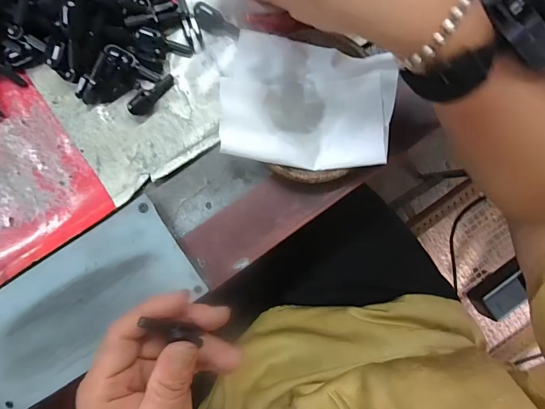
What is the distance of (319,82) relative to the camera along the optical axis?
0.295 meters

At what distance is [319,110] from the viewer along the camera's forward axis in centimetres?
29.7

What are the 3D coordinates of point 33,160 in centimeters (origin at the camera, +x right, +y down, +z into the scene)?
(-19.2, -3.5, 29.4)

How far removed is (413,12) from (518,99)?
0.081 metres

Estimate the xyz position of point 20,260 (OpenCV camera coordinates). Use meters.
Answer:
(-0.205, 0.045, 0.293)

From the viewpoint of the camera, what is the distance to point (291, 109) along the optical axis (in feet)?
0.966

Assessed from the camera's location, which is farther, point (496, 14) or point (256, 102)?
point (256, 102)

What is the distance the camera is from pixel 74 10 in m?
0.261

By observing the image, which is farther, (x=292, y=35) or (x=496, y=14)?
(x=292, y=35)

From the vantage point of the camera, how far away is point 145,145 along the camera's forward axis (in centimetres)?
29.8

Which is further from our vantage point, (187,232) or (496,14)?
(187,232)

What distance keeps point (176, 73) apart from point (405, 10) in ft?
0.586

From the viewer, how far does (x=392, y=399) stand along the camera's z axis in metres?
0.252

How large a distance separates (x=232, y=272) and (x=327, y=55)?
189 mm

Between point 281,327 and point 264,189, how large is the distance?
0.157m

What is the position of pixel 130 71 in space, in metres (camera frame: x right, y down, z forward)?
(-0.112, -0.104, 0.291)

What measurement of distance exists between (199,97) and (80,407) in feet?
0.750

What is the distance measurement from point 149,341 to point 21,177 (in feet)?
0.600

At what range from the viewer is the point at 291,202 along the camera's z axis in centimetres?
30.3

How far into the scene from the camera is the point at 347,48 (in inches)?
11.39

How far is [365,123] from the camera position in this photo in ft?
0.940
